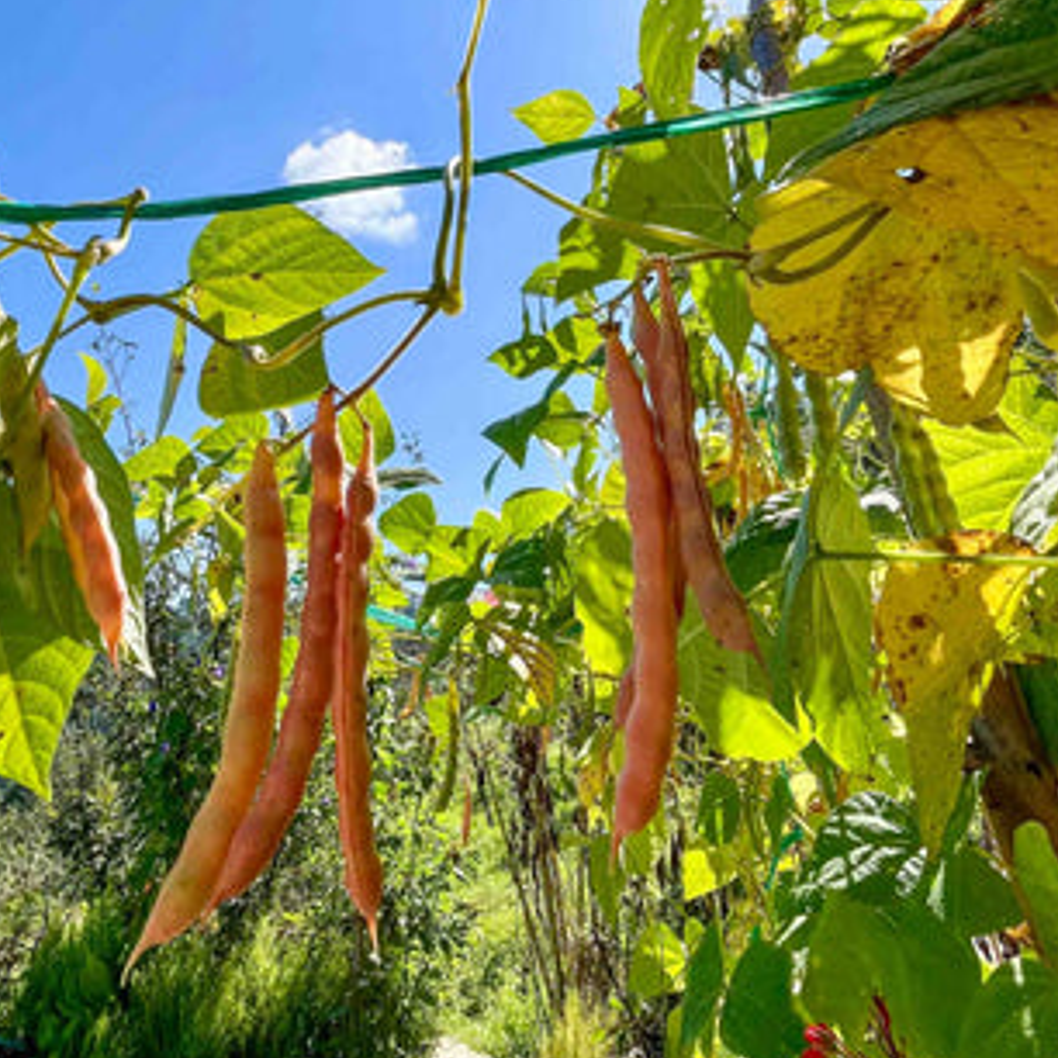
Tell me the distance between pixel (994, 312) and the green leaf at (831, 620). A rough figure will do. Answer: 11 cm
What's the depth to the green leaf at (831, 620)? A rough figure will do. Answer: 38 cm
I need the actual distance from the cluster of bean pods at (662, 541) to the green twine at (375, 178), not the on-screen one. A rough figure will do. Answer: 14 cm
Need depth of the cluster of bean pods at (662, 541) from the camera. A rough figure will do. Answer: 31 cm
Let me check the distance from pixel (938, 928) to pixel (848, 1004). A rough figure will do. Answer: 4 cm
